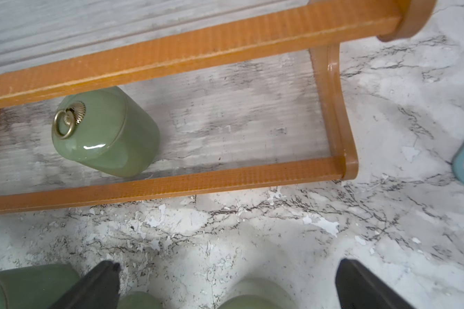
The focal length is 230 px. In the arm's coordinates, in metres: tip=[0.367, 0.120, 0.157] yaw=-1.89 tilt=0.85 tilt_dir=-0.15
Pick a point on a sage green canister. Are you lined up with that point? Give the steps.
Sage green canister: pixel (106, 133)
Where the gripper would land, going straight down: (251, 255)
Offset right in the picture ≈ -0.111 m
Offset up in the picture ≈ 0.090 m
Picture right, in the arm's axes = (cos(yaw), sin(yaw)) = (cos(-1.89), sin(-1.89)) = (-0.314, -0.949)
Picture up, in the arm's axes = (-sin(yaw), cos(yaw)) = (0.949, -0.314)
Move = offset right * picture right + offset up * picture up = -0.111 * (-0.314, -0.949) + 0.090 * (0.949, -0.314) = (0.120, 0.077) m
Target = tip + move = (0.367, 0.120) + (0.120, 0.077) = (0.487, 0.197) m
Distance to move = sqrt(0.120^2 + 0.077^2) = 0.143 m
Lined up (within 0.02 m)? 0.143 >= 0.02, so no
